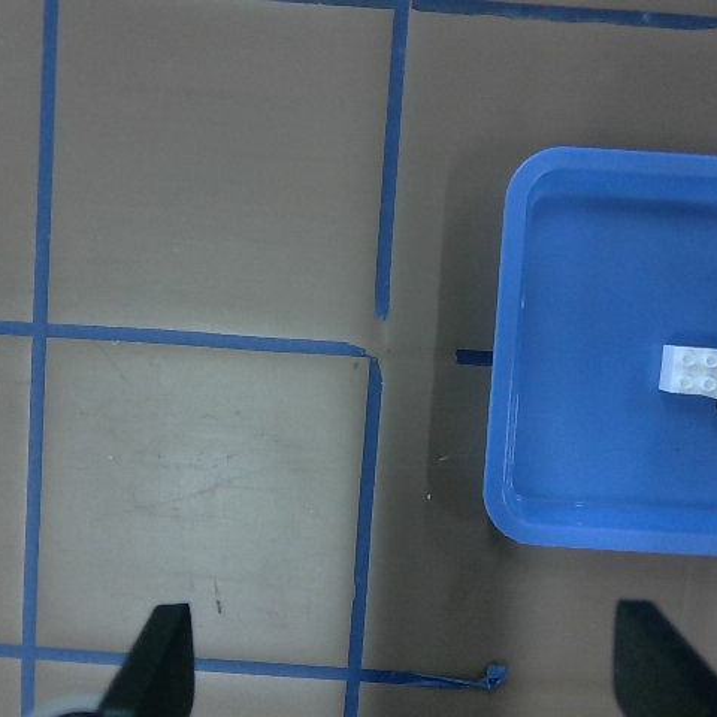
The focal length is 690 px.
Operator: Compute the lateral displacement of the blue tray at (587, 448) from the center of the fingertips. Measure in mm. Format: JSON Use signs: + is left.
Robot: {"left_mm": -153}
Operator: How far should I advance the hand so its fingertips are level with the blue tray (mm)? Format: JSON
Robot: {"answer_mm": 336}
